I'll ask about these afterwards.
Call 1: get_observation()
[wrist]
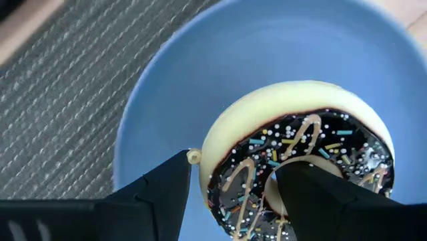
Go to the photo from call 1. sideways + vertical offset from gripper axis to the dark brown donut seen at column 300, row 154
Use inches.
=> 0.9 right and 0.6 up
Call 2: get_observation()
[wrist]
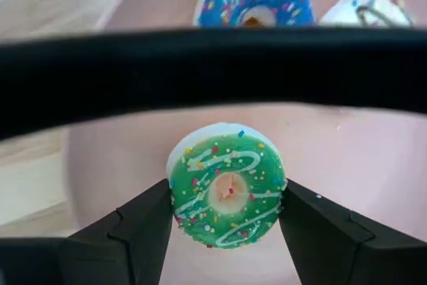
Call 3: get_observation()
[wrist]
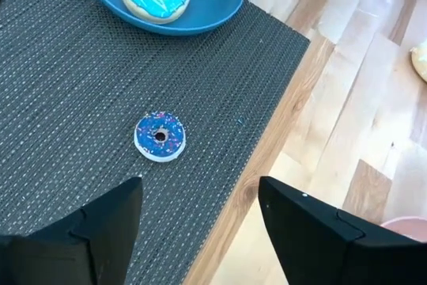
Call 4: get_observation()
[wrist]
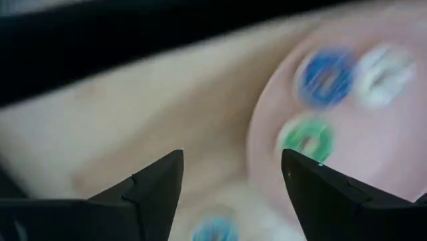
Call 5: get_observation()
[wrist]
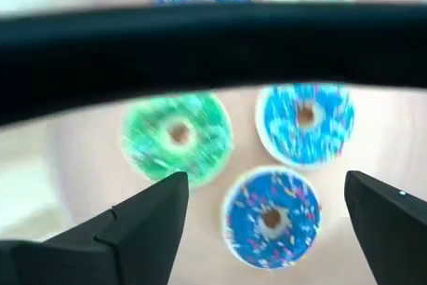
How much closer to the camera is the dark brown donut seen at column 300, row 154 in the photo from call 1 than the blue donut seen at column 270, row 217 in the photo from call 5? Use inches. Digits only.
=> 3.0
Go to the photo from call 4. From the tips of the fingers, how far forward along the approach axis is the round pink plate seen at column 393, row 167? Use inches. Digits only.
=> 4.2
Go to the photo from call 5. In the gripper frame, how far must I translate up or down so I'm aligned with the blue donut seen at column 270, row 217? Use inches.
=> 1.6 down
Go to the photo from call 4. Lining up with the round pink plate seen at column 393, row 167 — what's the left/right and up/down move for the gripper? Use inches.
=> 7.3 right and 2.7 down
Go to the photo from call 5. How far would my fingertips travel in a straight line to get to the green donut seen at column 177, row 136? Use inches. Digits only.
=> 2.6
